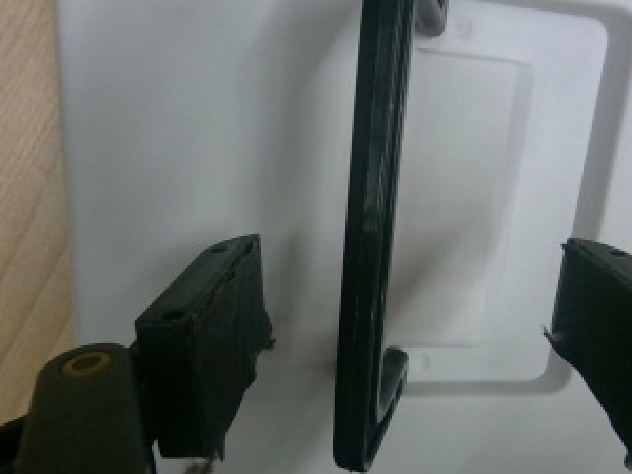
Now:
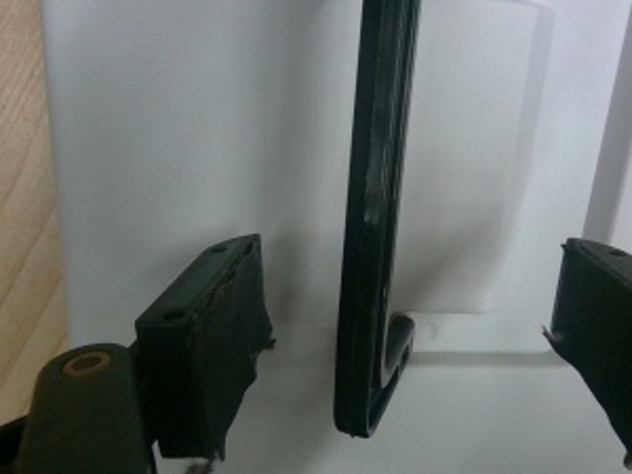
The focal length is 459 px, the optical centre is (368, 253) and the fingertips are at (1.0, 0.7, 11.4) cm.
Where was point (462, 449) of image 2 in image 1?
[456, 472]
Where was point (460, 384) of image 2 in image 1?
[453, 410]
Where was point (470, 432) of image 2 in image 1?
[464, 456]
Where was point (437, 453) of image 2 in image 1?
out of view
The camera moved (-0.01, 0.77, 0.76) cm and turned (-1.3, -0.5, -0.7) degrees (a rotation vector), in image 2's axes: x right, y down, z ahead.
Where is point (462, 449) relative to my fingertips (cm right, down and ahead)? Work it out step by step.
In image 1: (456, 472)
Lens distortion: small
Corrected for the turn = (456, 472) rotated by (1.3, 0.5, 0.7) degrees = (457, 461)
Parallax in y = 461 - 449 = 12 px
Pixels from centre = 461 - 253 = 208 px
Depth = (focal length * move down - pixels from centre * move ahead) / parallax = (459 * 0.77 - 208 * 0.76) / 12 = (353.43 - 158.08) / 12 = 195.35 / 12 = 16.3 cm
Right of the camera = (x - centre x) * depth / focal length = (462 - 368) * 16.3 / 459 = 3.3 cm
Down from the camera = (y - centre y) * depth / focal length = (449 - 253) * 16.3 / 459 = 7.0 cm
From the fingertips = (right, down, depth) - fingertips = (3.3, 7.0, 16.3) - (1.0, 0.7, 11.4) = (2.3, 6.3, 4.9) cm
Between the fingers? no
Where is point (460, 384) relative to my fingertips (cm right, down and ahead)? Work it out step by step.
In image 1: (453, 410)
Lens distortion: small
Corrected for the turn = (453, 410) rotated by (1.3, 0.5, 0.7) degrees = (455, 400)
Parallax in y = 400 - 384 = 16 px
Pixels from centre = 400 - 253 = 147 px
Depth = (focal length * move down - pixels from centre * move ahead) / parallax = (459 * 0.77 - 147 * 0.76) / 16 = (353.43 - 111.72) / 16 = 241.71 / 16 = 15.1 cm
Right of the camera = (x - centre x) * depth / focal length = (460 - 368) * 15.1 / 459 = 3.0 cm
Down from the camera = (y - centre y) * depth / focal length = (384 - 253) * 15.1 / 459 = 4.3 cm
From the fingertips = (right, down, depth) - fingertips = (3.0, 4.3, 15.1) - (1.0, 0.7, 11.4) = (2.0, 3.6, 3.7) cm
Between the fingers? no
